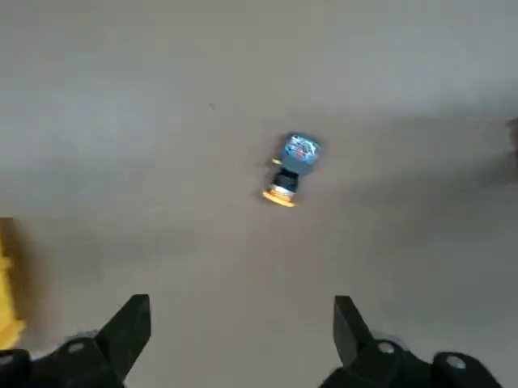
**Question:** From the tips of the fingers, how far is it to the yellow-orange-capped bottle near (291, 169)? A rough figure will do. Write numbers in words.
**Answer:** Two hundred seven millimetres.

